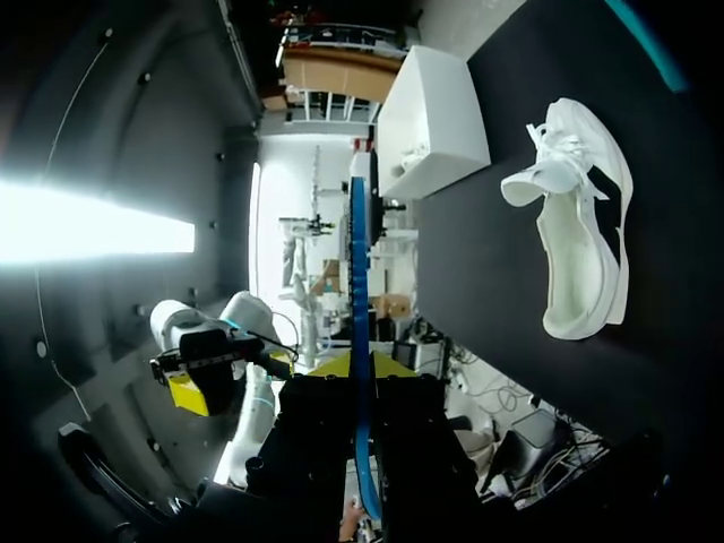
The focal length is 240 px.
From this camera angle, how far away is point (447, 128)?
374mm

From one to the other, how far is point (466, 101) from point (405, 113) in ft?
0.91

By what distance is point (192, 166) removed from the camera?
9.872ft

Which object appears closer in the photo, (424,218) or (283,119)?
(424,218)

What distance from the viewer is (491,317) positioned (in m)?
0.42

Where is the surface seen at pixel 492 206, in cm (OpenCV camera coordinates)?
(25.3, -11.9, 41.3)

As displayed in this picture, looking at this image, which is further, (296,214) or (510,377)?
(296,214)

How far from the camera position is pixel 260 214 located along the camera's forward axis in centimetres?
468.6

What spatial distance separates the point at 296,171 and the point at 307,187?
443 mm

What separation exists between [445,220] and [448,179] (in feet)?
0.39

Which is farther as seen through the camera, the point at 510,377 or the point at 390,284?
the point at 390,284

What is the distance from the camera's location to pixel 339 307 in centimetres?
473.9

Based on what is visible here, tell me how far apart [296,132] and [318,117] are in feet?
1.97

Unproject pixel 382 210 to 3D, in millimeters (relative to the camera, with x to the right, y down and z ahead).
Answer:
(128, -380, 1597)

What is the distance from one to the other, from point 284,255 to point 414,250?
1709mm

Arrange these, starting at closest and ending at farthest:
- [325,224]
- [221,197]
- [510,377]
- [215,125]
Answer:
[510,377]
[325,224]
[215,125]
[221,197]

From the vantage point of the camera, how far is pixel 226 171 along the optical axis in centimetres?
436.7

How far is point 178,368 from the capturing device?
7.29 inches

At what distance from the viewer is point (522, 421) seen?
0.73 m

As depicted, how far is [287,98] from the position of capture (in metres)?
3.85

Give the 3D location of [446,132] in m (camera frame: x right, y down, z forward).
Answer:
(0.151, -0.247, 0.374)

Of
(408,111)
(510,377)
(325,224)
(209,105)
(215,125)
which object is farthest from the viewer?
(215,125)

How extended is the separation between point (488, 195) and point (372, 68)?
322.7 centimetres
